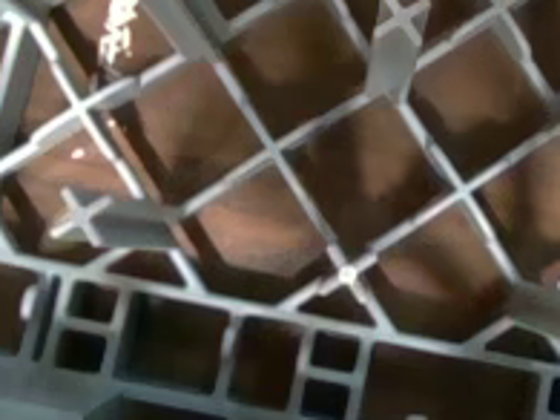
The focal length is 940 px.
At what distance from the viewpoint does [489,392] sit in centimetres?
26.2

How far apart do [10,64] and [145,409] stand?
10.3 cm

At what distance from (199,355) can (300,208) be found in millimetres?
49

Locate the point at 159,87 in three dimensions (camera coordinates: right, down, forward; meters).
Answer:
(-0.034, -0.036, 0.279)

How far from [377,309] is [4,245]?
4.05 inches

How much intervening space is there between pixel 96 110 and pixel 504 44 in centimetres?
11.9

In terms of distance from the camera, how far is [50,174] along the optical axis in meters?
0.279

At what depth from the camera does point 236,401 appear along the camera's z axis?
0.267 m

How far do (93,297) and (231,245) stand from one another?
0.039m

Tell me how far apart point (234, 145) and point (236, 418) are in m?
0.076

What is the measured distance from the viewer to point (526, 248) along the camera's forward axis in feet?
0.863

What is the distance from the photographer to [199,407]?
0.264 meters

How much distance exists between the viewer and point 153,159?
278 millimetres

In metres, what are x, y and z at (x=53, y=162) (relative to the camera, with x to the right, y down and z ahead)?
(-0.063, -0.014, 0.279)

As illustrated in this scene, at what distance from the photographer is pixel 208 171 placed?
276mm

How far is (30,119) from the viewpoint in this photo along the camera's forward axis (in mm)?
282

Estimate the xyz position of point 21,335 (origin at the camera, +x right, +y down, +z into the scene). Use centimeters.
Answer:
(-6.9, 3.3, 27.4)

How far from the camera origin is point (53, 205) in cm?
27.9
